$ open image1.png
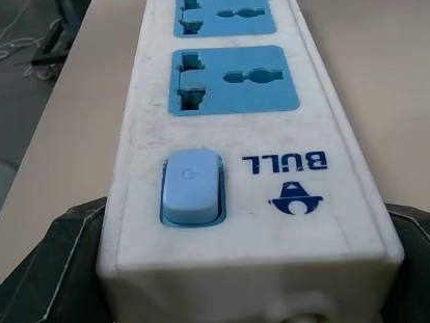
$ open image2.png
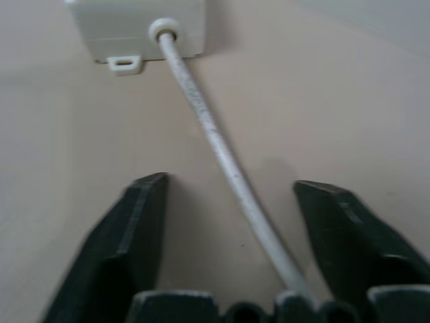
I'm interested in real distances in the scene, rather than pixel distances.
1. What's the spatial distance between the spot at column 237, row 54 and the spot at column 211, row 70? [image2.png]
2.2 cm.
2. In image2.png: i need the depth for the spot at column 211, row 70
14.4 cm.
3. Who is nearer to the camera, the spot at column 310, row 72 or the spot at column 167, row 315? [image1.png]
The spot at column 167, row 315.
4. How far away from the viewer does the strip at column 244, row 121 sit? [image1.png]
9.8 cm.
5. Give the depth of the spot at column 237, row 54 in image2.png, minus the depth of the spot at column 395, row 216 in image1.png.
7.5 cm.
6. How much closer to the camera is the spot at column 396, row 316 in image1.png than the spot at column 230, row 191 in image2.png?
3.6 cm.
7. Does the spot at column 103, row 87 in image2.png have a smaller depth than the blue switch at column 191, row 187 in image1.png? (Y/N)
N.
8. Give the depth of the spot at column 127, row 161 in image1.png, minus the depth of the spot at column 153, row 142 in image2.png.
-3.2 cm.
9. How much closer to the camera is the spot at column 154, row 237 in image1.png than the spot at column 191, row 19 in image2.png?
5.0 cm.
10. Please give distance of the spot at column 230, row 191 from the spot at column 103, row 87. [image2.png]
8.3 cm.
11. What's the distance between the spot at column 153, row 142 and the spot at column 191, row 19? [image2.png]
6.1 cm.
